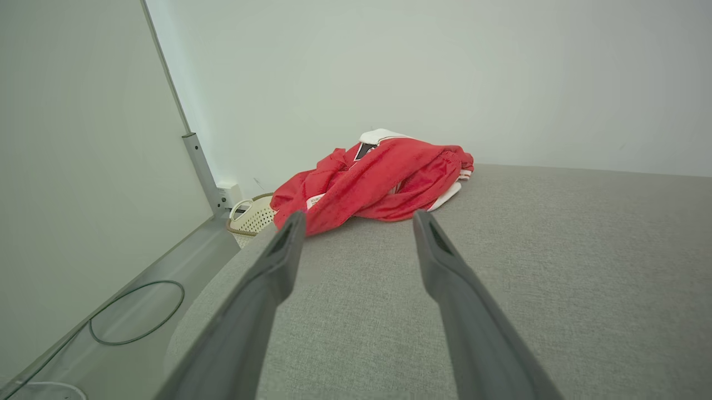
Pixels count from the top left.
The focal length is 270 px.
1. What is the distance between the camera and the point at (330,95) (centimetres)? Round it.
About 72 centimetres
2. How far away from the viewer does the point at (552,105) sit (centimetres)? Round it.
About 56 centimetres
3. what is distance between the point at (552,105) and the point at (240,268)
I need it in centimetres. Round it.
About 66 centimetres
4. How far would I have to move to get from the point at (321,229) to the point at (356,46) in a straight line (centimetres)? Round it.
About 50 centimetres
5. The point at (401,94) — depth (centimetres)? Round it.
About 66 centimetres
6. How far back from the lens is the point at (620,326) (centimetres)? Round it.
About 20 centimetres
7. What is the direct line distance between the point at (330,95) and the point at (401,94) (centimetres)? Round it.
About 19 centimetres
